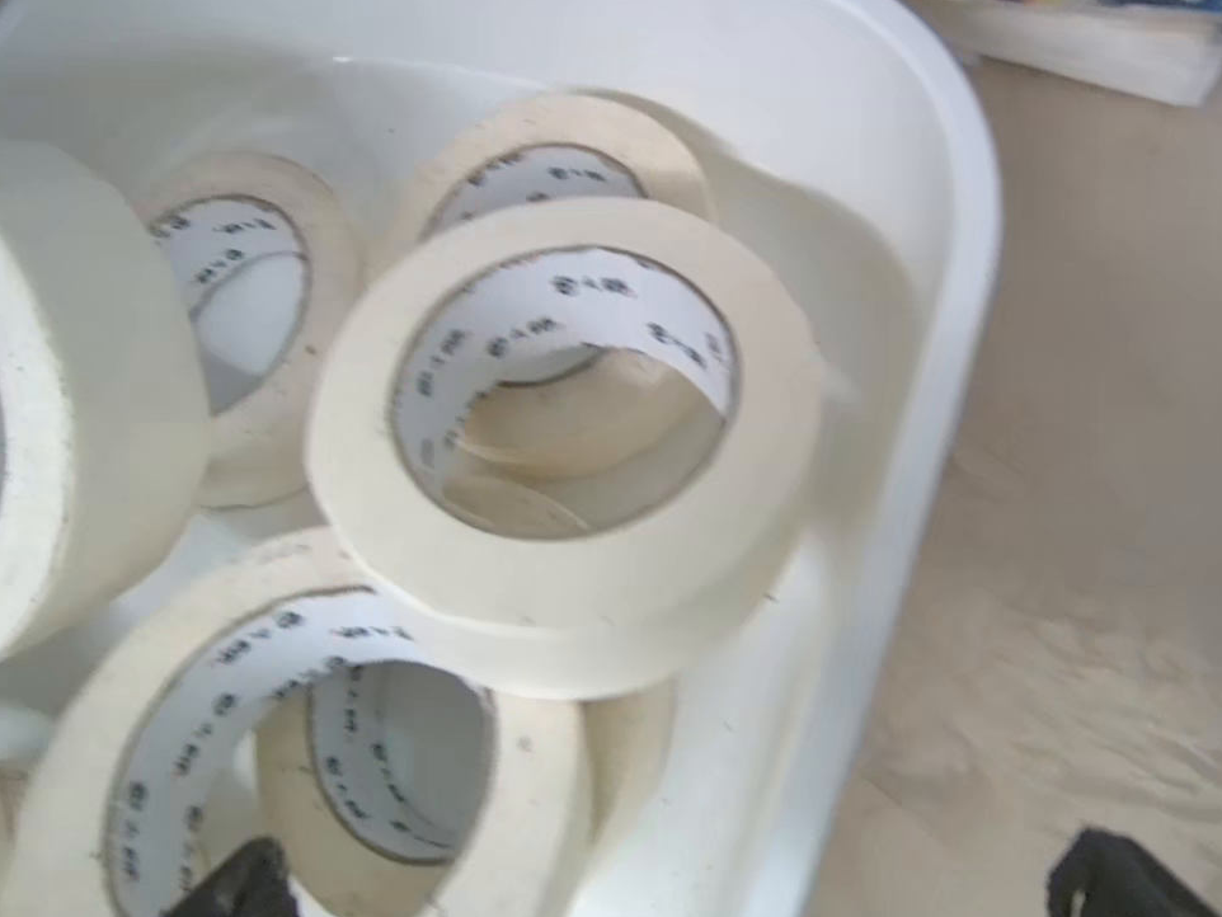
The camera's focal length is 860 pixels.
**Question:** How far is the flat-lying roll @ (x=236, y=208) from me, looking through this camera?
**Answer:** From where the picture was taken, the flat-lying roll @ (x=236, y=208) is about 32.4 centimeters away.

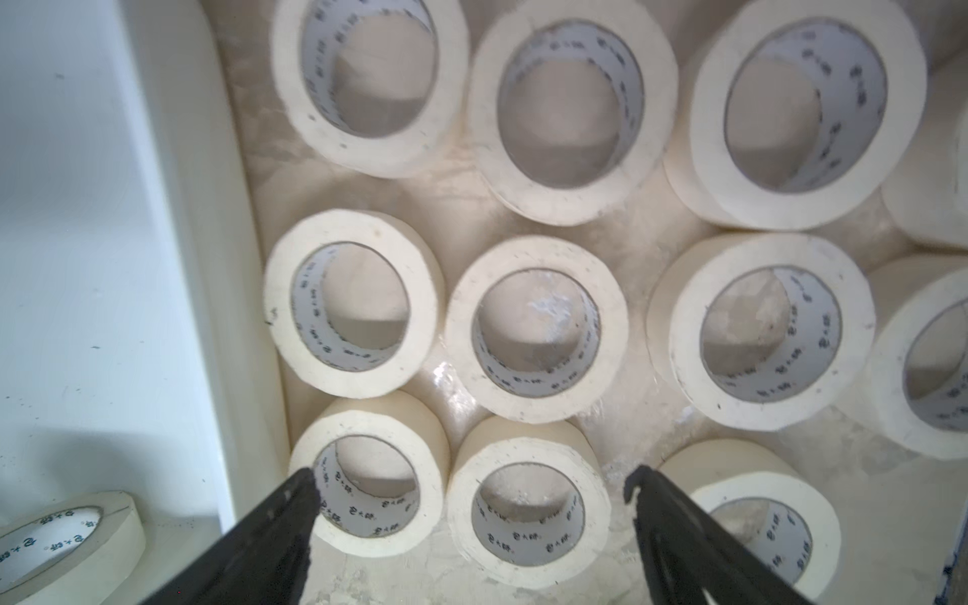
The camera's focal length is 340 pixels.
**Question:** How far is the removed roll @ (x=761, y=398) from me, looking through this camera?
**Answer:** From where the picture was taken, the removed roll @ (x=761, y=398) is about 22.1 centimeters away.

